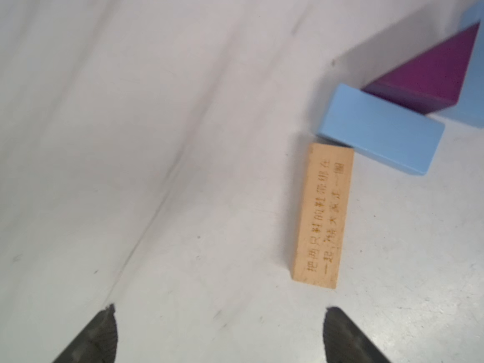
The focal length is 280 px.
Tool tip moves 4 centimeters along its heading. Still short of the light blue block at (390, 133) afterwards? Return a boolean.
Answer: True
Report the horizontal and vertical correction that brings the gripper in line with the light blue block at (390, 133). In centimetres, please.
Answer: 9.5 centimeters to the right / 3.3 centimeters up
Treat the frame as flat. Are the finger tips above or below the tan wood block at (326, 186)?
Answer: Below
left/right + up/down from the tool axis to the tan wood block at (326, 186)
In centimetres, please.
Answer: 6.3 centimeters to the right / 0.9 centimeters up
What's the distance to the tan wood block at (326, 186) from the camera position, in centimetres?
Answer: Approximately 15.0 centimeters
